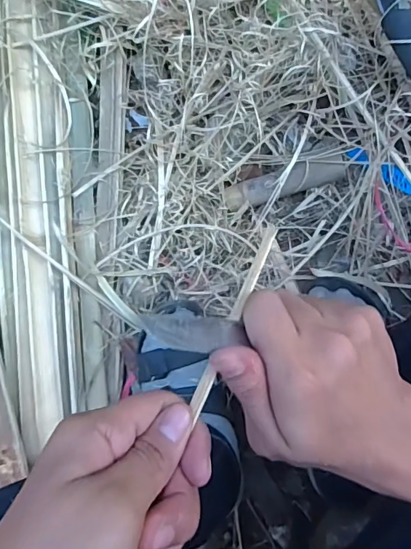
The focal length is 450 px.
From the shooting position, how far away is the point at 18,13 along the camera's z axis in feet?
1.972

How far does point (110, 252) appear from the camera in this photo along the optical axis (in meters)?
0.622

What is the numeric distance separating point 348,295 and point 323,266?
0.050 metres

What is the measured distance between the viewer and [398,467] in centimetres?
24.6

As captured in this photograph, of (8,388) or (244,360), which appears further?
(8,388)

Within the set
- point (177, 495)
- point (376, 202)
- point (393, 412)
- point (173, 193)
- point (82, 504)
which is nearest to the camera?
point (82, 504)

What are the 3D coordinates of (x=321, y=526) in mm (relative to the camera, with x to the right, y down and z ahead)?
(135, 280, 546)

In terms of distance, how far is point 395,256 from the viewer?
1.800 ft

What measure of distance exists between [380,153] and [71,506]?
46.6cm

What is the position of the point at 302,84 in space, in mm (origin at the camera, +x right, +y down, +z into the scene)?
(125, -244, 540)

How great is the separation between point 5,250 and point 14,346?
12.1 centimetres

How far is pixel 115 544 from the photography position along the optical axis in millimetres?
174

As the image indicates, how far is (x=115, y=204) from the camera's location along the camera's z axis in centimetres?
62.2

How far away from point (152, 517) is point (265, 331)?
0.291 ft

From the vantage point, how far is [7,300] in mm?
612

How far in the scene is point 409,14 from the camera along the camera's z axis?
0.431 meters

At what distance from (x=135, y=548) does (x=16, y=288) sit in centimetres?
48.8

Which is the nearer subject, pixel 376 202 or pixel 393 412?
pixel 393 412

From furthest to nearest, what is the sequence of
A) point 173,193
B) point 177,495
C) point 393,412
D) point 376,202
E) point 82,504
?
point 173,193
point 376,202
point 393,412
point 177,495
point 82,504

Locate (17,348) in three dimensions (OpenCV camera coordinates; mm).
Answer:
(-233, 87, 615)

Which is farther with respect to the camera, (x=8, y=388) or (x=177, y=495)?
(x=8, y=388)

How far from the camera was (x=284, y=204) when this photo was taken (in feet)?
1.968

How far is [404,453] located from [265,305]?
0.109 meters
